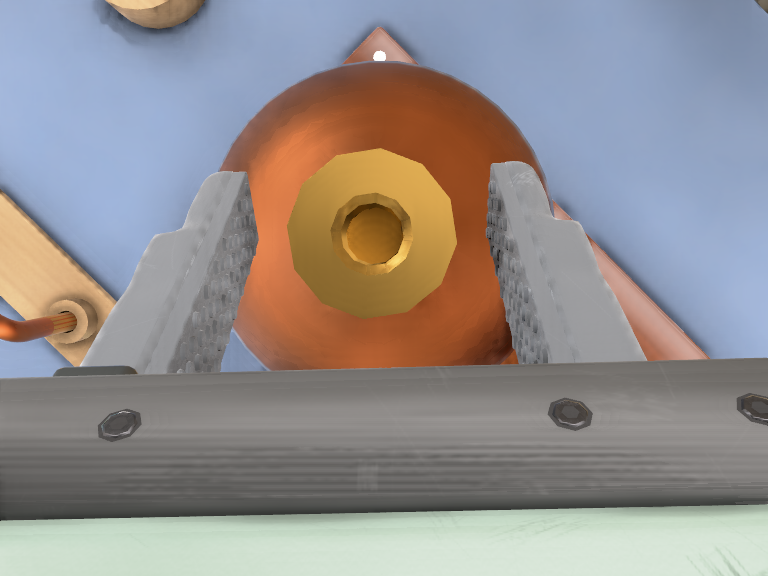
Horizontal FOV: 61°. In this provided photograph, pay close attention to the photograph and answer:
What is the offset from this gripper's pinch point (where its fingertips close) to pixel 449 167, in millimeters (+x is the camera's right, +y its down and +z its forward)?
(21, -12, 15)

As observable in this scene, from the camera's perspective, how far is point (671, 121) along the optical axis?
422 mm

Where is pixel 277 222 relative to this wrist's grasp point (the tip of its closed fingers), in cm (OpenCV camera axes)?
(-2.6, 0.3, 1.7)

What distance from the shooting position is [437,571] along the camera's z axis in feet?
0.185

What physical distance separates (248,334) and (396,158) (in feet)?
0.298

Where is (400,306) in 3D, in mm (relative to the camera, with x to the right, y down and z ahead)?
(4, 4, 137)

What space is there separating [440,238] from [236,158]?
3.52 inches

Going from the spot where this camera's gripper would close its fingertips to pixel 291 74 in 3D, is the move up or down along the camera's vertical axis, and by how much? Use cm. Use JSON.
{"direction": "up", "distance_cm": 11.8}

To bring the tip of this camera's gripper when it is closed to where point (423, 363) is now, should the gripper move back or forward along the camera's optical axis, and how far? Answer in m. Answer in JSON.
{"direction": "forward", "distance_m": 0.028}

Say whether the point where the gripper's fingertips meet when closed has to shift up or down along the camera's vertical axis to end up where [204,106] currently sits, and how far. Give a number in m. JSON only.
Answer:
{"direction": "up", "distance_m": 0.098}

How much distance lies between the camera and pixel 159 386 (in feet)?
0.255

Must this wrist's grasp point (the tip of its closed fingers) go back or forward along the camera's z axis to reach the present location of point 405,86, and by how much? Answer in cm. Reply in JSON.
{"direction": "forward", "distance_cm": 2.9}

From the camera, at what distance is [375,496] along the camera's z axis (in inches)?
2.51

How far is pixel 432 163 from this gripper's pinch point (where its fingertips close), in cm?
2.4

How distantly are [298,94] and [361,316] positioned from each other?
9.1 centimetres

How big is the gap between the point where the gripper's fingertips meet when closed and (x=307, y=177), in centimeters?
2.4

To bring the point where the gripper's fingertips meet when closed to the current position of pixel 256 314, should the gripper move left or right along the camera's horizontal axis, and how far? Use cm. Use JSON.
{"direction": "left", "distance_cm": 3.5}

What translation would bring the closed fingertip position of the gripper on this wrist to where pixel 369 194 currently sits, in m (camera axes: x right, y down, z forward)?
(0.000, 0.002, -0.027)

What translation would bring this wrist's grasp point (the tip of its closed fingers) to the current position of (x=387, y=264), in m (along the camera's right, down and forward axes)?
(0.004, 0.017, -0.025)

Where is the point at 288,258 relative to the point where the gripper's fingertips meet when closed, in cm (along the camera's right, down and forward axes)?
(-2.3, 1.3, 1.5)
